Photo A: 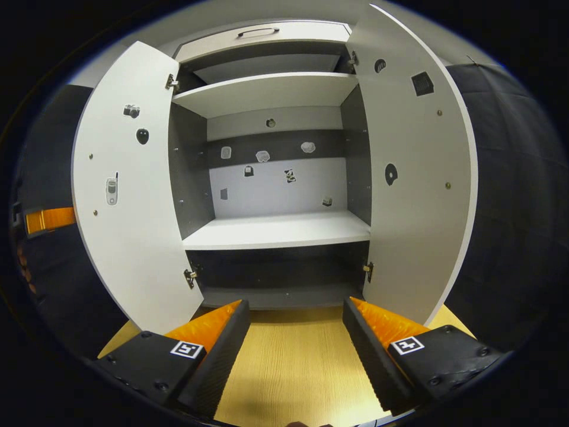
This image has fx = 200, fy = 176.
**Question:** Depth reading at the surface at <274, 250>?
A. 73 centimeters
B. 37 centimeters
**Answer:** A

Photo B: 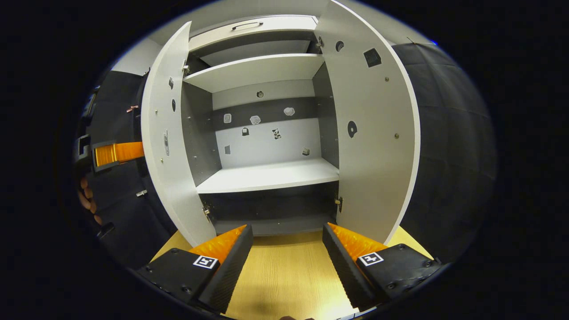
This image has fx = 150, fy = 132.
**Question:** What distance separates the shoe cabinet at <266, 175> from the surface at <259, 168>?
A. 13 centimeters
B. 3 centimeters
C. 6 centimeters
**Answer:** A

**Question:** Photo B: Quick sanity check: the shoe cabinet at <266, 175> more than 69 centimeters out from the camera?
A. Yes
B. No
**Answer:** B

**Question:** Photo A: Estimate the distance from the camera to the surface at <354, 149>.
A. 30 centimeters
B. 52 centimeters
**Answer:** B

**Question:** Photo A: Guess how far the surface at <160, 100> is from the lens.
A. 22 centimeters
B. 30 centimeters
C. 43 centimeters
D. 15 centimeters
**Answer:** B

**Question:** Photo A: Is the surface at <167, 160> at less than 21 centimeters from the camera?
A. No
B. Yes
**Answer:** A

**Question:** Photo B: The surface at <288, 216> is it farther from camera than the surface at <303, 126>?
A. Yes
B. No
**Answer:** B

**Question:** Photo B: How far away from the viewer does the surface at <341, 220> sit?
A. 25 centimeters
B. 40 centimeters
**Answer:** B

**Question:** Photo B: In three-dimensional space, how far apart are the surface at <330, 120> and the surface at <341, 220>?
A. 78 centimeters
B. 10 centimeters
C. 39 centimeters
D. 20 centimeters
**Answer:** C

